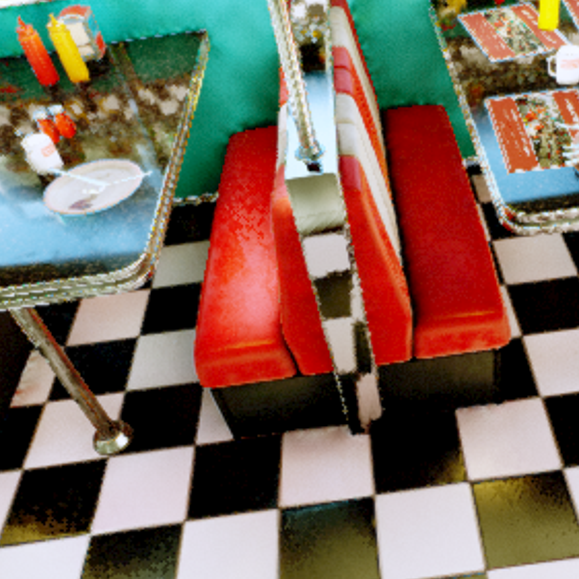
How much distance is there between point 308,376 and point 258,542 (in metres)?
0.59

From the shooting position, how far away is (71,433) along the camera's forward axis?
2.77 meters

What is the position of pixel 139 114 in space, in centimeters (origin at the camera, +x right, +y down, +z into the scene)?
(-51, -61, 266)

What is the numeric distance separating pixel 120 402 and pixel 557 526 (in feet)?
5.91

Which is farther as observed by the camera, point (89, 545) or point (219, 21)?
point (219, 21)

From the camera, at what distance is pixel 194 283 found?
336 cm

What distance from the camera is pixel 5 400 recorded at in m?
2.95

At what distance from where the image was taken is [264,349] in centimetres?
225

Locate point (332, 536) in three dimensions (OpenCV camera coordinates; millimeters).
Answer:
(147, 833, 2126)

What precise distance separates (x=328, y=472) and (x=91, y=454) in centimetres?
95

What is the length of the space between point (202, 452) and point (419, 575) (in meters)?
0.97

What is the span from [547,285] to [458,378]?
818 millimetres

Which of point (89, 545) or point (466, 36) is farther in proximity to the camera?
point (466, 36)

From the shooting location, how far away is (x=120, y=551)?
229 centimetres

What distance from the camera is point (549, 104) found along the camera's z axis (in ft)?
7.09

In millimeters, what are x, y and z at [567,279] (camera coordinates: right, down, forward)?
(1251, -44, 2816)

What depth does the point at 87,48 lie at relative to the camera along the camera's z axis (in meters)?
3.10

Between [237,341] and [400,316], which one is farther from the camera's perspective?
[237,341]

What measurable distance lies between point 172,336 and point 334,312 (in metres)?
1.25

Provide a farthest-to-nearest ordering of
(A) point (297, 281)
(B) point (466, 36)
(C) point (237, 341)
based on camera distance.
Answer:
(B) point (466, 36) → (C) point (237, 341) → (A) point (297, 281)

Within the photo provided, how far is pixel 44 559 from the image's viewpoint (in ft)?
7.67

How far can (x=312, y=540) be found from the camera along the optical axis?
213 cm

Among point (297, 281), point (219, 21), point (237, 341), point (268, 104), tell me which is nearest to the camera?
point (297, 281)
